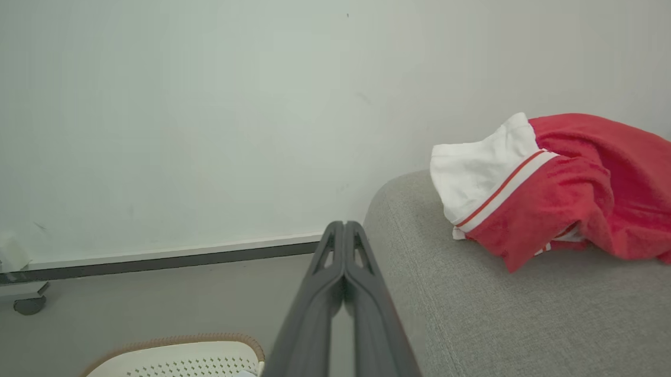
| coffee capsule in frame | 0 |
| d(point (535, 183), point (25, 74)) | 95 cm |
| point (124, 55) distance from lens | 62 cm |
| grey seat (x, y) | (532, 331) |
